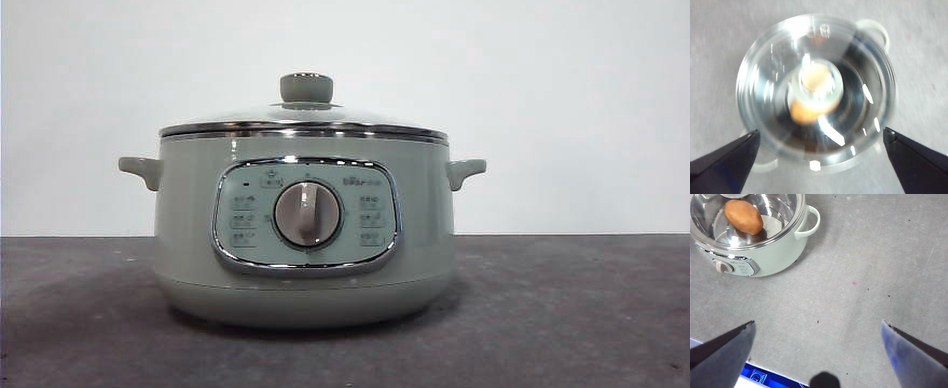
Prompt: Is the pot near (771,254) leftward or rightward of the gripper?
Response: left

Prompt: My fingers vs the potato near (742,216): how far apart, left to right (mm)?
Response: 161 left

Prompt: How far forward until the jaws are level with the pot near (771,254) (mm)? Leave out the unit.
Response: 239

